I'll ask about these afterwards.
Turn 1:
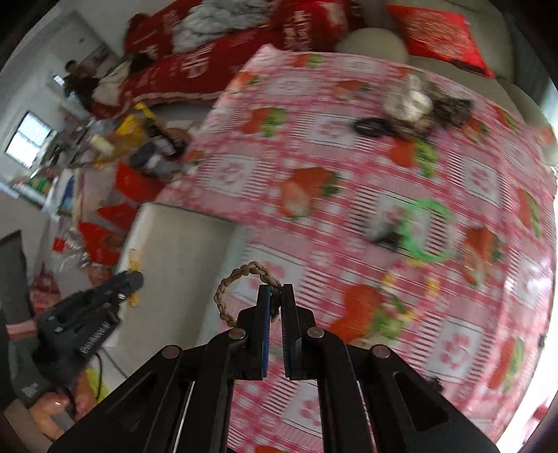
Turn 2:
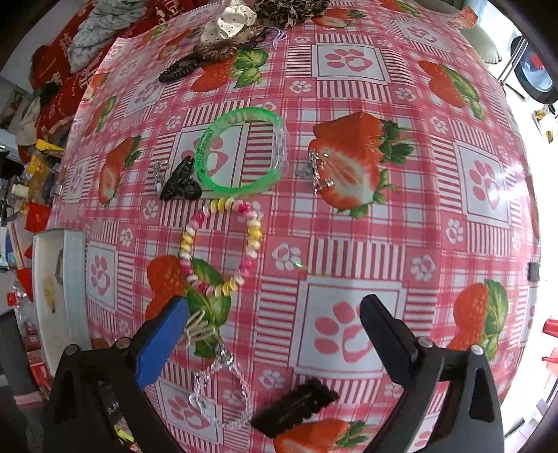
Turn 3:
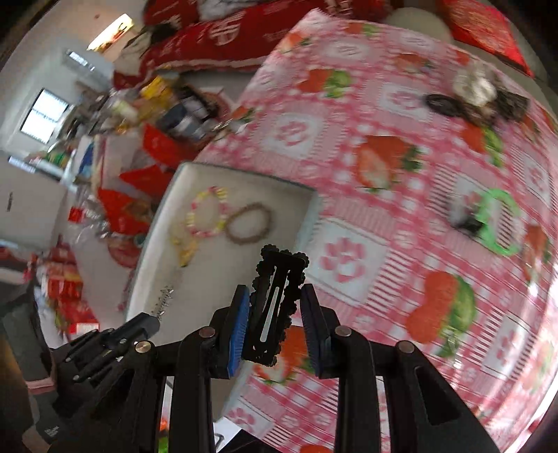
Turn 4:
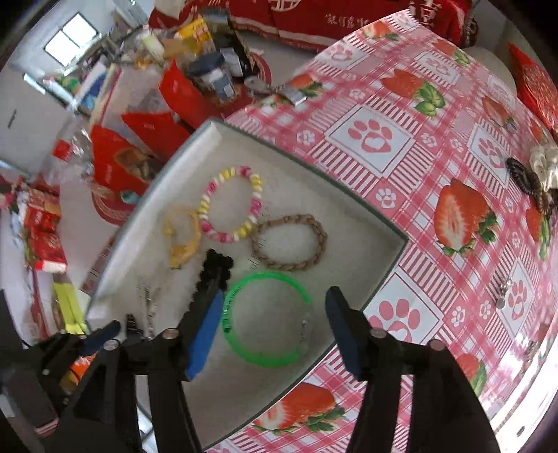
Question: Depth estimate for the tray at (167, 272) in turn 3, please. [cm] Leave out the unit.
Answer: 28.7

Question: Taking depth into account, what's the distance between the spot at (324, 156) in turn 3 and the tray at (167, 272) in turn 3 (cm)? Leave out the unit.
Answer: 26.8

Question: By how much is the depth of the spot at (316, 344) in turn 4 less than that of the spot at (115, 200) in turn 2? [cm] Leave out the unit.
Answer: 3.7

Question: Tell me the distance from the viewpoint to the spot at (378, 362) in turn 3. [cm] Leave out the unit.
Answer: 6.4

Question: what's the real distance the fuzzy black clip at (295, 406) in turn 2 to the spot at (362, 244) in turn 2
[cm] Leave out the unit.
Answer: 13.0

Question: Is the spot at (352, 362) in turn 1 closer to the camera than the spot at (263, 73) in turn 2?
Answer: Yes

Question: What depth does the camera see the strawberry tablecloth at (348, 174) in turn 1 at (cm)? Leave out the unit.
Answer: 26.6

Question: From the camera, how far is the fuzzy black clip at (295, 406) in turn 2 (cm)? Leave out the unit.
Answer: 12.4

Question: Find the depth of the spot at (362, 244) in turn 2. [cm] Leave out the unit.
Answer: 13.4

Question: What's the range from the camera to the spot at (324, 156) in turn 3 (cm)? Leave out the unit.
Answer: 24.2

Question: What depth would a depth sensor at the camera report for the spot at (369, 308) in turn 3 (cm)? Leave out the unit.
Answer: 19.0

